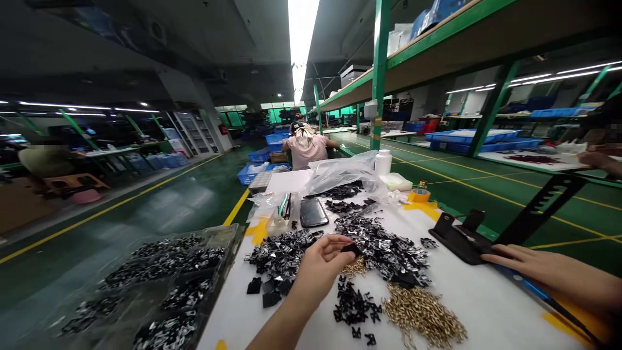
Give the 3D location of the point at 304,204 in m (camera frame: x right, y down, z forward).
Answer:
(-0.051, 0.156, 0.605)

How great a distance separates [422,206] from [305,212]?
406 millimetres

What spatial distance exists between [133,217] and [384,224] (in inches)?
120.21

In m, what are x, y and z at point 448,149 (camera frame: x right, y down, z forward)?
(1.020, -0.258, 1.201)

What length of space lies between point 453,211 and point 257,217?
0.65m

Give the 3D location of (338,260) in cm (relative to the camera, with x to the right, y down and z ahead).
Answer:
(3.0, 15.8, 21.5)

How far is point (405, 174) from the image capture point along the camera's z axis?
1060 mm

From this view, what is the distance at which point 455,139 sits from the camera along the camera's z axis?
114.5 centimetres

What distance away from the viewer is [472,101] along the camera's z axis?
5096mm

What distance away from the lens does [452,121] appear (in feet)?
17.05

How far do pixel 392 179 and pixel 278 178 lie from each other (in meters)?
0.57

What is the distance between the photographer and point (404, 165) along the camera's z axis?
106.1 cm

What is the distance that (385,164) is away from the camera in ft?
2.21

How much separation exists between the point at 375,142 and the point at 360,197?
1.447 feet

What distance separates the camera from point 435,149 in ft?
4.18

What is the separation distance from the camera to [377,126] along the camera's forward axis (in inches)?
30.55

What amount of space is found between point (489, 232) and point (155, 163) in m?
5.38

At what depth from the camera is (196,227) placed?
5.038ft
